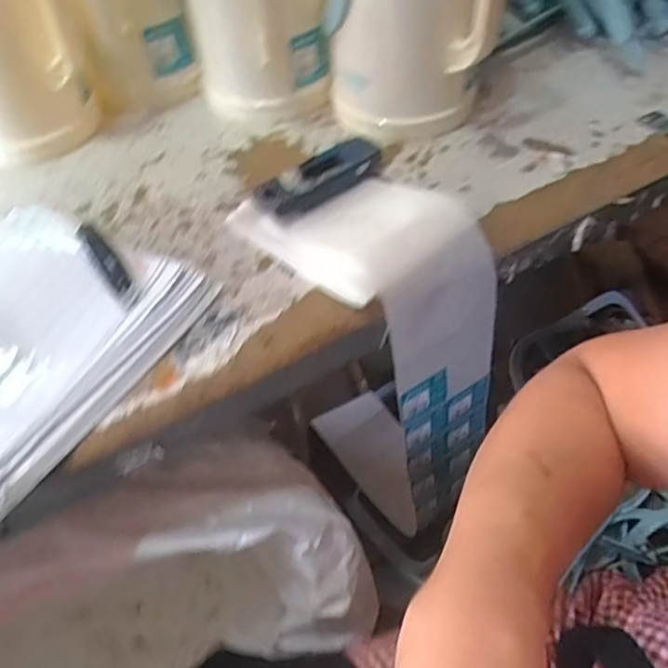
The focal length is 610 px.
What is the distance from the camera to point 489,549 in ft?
0.791

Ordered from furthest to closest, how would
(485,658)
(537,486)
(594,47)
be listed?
(594,47) > (537,486) > (485,658)

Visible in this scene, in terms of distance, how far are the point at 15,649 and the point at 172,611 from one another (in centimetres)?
16.2

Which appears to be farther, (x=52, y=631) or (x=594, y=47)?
(x=594, y=47)

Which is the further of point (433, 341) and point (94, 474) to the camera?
point (433, 341)

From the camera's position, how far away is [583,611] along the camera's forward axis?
0.476m

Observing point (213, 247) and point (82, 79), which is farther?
point (82, 79)

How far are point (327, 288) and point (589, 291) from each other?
944 millimetres

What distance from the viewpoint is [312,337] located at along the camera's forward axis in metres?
0.470

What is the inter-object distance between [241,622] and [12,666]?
232 millimetres

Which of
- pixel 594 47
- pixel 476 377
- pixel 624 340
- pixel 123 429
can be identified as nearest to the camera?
pixel 624 340

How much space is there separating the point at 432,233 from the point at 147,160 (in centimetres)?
34.2

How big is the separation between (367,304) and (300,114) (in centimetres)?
31.1

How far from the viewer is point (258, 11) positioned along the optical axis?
0.591 metres

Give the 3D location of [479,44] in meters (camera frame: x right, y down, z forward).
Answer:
(0.130, -0.260, 0.547)

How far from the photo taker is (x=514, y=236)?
56.2 cm

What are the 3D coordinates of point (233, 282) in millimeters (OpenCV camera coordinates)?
(-85, -44, 515)

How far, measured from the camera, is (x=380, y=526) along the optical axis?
0.892m

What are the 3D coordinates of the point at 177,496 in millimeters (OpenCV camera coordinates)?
(-143, 148, 557)

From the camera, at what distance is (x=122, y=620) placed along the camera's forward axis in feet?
2.268

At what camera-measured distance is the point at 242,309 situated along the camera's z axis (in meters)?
0.491

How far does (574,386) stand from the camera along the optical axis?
332 millimetres

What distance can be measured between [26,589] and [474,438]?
18.75 inches
